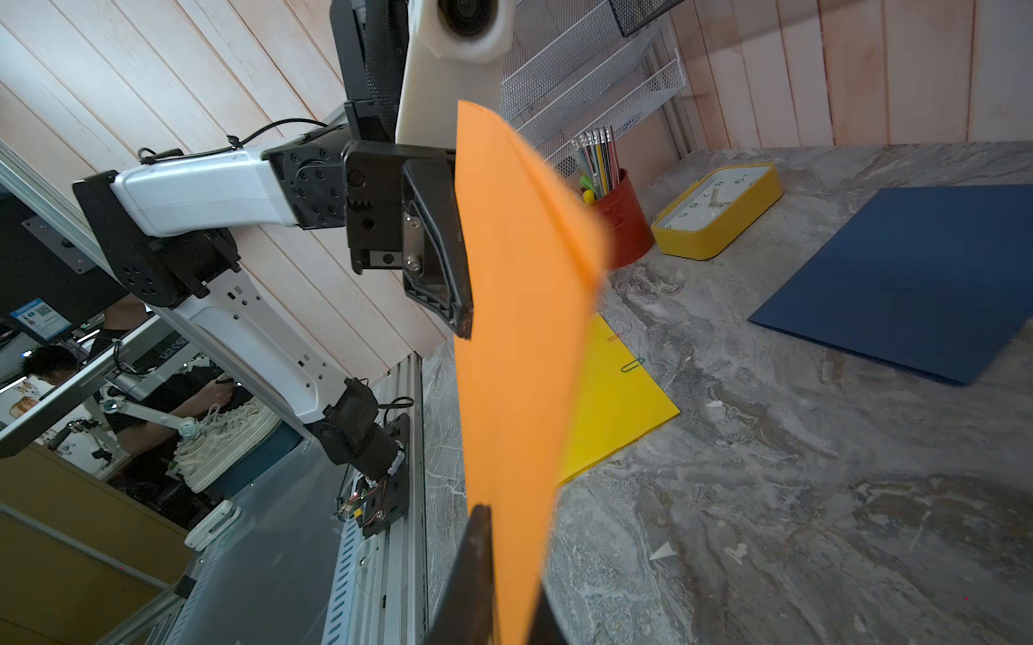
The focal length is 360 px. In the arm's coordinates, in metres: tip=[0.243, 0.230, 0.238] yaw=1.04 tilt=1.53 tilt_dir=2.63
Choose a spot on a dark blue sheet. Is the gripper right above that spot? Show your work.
Dark blue sheet: at (912, 292)
Going straight down, the gripper lands: below the image
Error right in the image ≈ 0.269 m
Error up in the image ≈ 0.216 m
Image right, in the arm's axes = (cos(yaw), sin(yaw)) = (cos(1.04), sin(1.04)) = (0.506, 0.862)
Image up, in the arm's axes = (-sin(yaw), cos(yaw)) = (-0.862, 0.506)
Move = error right × image right + error up × image up = 0.269 × (0.506, 0.862) + 0.216 × (-0.862, 0.506) = (-0.050, 0.341) m
Target = tip + move = (0.243, 0.230) + (-0.050, 0.341) = (0.193, 0.571) m
Distance to move = √((-0.050)² + 0.341²) = 0.345 m
Lined up (within 0.02 m)? 0.345 ≥ 0.02, so no
